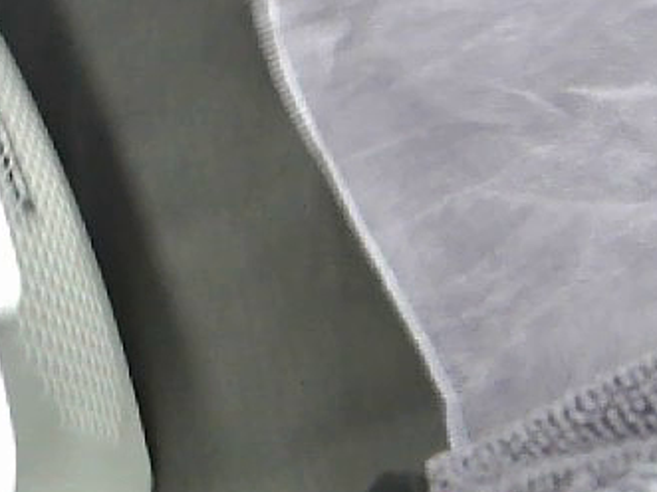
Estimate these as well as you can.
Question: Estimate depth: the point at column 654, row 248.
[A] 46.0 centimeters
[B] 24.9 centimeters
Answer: [A]

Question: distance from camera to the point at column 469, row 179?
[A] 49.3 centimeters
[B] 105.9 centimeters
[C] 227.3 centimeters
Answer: [A]

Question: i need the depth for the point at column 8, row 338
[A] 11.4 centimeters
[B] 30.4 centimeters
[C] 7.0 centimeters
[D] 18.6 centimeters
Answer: [B]

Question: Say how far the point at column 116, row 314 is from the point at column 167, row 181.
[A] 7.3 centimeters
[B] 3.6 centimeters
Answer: [A]

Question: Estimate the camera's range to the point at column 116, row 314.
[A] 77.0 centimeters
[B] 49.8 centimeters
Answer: [B]

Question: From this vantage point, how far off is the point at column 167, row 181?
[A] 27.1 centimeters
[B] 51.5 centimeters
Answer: [B]

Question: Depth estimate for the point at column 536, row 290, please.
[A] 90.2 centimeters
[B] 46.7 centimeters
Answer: [B]

